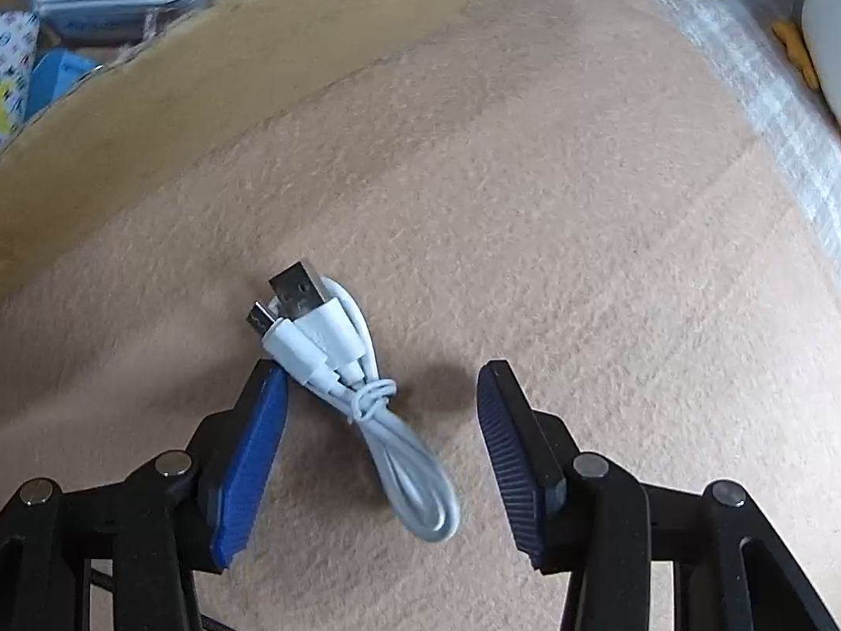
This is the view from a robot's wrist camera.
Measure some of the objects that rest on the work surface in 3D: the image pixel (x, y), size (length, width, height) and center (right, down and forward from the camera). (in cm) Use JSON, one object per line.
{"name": "white USB cable", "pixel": [312, 326], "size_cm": [7.8, 2.4, 1.7], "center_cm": [-1.3, 2.3, 12.2]}

